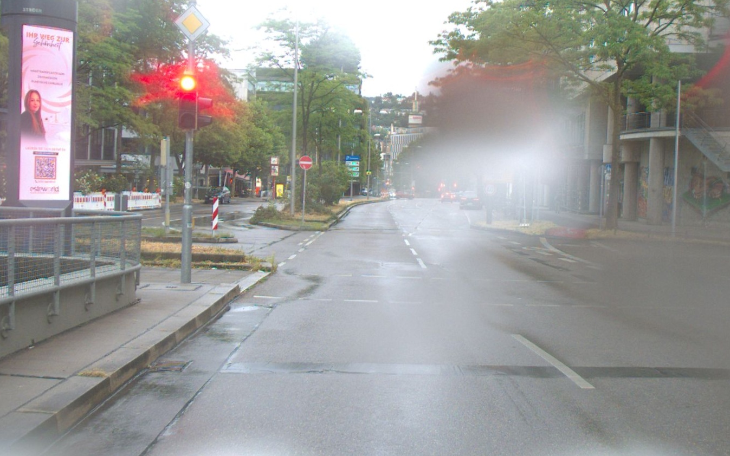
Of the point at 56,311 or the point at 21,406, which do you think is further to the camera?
the point at 56,311

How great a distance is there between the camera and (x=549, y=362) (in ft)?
27.8

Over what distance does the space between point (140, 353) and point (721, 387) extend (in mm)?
5050

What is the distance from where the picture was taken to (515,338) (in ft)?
32.8

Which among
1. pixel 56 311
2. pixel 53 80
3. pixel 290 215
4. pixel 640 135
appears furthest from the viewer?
pixel 640 135

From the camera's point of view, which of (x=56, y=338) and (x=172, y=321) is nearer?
(x=56, y=338)

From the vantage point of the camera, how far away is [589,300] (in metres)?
14.1

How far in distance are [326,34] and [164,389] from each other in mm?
43026

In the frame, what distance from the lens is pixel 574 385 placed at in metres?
7.46

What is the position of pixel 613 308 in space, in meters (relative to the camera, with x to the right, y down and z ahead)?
(3.69, 1.14, 12.90)

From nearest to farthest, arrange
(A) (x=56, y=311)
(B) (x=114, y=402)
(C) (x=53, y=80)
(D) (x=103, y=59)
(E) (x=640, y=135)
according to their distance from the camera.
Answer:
(B) (x=114, y=402)
(A) (x=56, y=311)
(C) (x=53, y=80)
(E) (x=640, y=135)
(D) (x=103, y=59)

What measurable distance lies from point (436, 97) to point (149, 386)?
36252 millimetres

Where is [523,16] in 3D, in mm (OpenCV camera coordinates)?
(5789, -7388, 31635)

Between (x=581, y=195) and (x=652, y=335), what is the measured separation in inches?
2332

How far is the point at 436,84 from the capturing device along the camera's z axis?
48.2 meters

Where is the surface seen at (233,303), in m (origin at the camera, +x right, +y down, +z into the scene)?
(-1.86, 1.02, 12.56)

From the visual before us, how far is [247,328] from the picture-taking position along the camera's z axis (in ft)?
34.5

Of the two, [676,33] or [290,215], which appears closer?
[676,33]

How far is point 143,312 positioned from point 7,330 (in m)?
3.15

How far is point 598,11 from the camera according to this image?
31.1 meters

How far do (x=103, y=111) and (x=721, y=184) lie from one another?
115ft

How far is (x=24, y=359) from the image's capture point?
7.41m

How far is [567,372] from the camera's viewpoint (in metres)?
7.94
